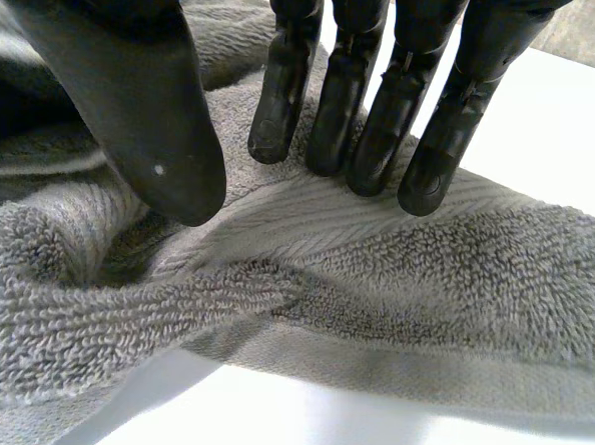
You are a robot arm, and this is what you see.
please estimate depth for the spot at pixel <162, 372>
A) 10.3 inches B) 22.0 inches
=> A
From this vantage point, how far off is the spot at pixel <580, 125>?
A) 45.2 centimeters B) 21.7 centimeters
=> A
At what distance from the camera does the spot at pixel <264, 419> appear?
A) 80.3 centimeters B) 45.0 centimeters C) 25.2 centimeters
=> C
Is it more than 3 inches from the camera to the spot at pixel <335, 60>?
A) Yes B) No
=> A
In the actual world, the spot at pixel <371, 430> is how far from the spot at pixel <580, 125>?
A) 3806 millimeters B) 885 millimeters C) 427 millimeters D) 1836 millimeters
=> C
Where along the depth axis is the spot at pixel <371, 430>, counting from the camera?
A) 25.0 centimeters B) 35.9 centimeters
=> A
